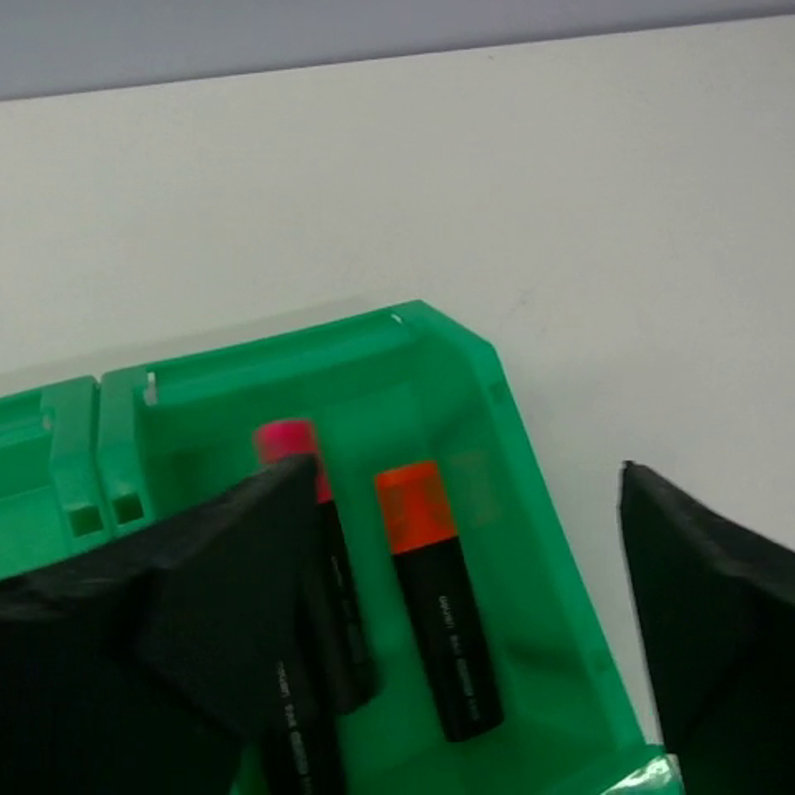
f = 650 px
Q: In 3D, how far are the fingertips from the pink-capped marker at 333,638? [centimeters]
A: 11.5
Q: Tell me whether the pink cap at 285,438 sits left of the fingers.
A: Yes.
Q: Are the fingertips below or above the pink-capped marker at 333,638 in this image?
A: Above.
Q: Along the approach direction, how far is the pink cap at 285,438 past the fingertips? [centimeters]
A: 6.4
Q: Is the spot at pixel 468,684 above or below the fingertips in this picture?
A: Below.
